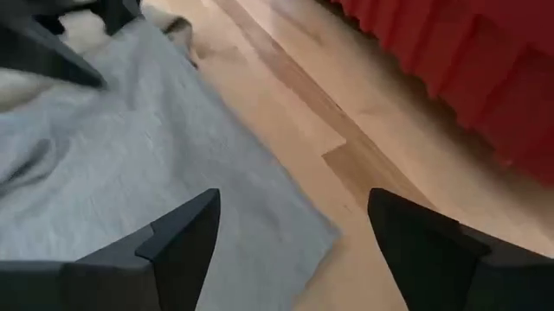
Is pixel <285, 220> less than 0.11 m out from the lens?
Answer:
no
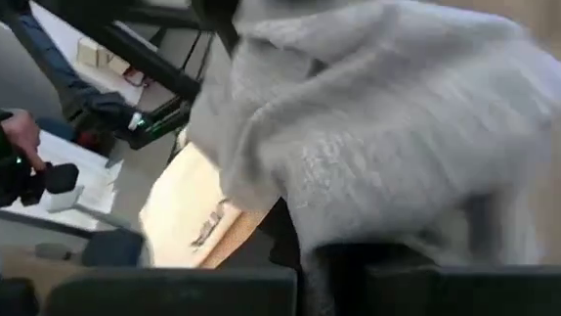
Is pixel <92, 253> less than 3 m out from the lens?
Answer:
yes
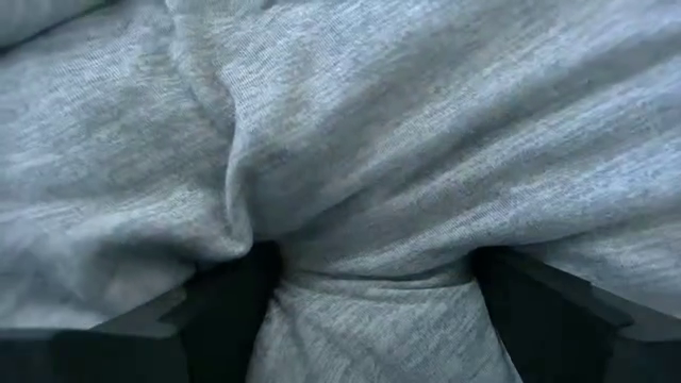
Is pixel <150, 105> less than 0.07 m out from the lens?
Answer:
no
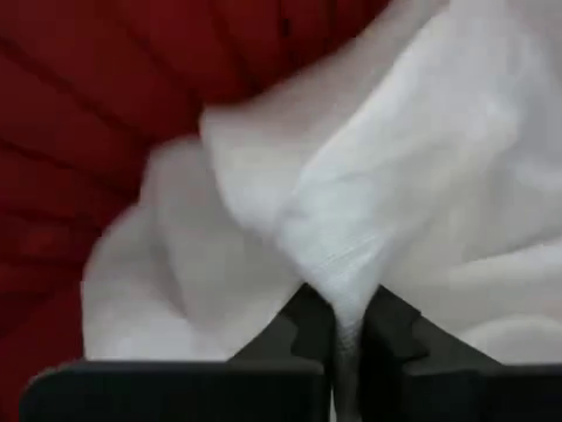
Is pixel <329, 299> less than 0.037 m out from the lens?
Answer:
no
